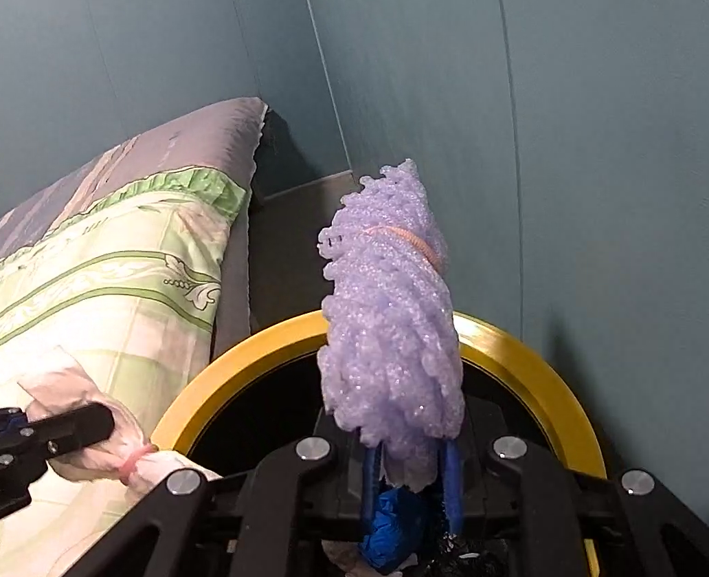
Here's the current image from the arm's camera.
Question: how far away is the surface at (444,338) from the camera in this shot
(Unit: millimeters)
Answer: Roughly 95 millimeters

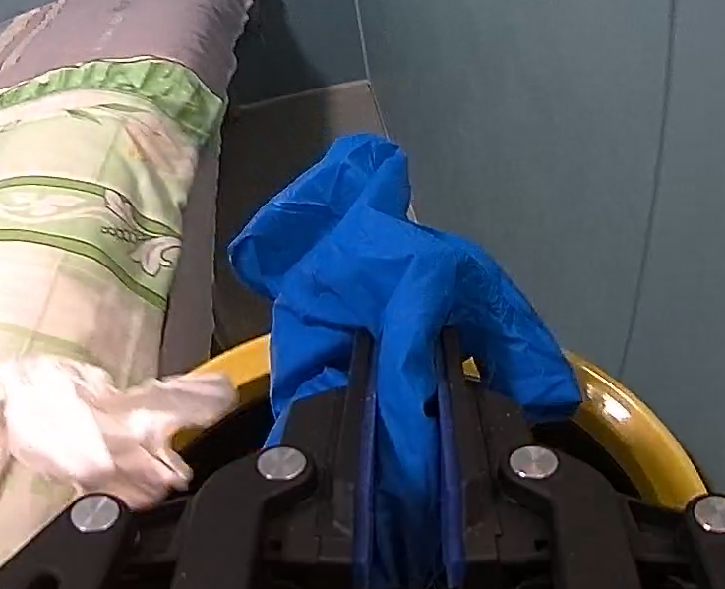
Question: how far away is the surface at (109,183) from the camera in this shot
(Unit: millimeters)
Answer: Roughly 540 millimeters

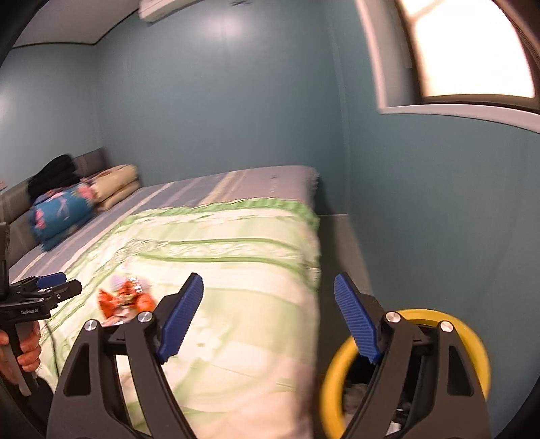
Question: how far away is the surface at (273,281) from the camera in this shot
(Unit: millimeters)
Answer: Roughly 434 millimeters

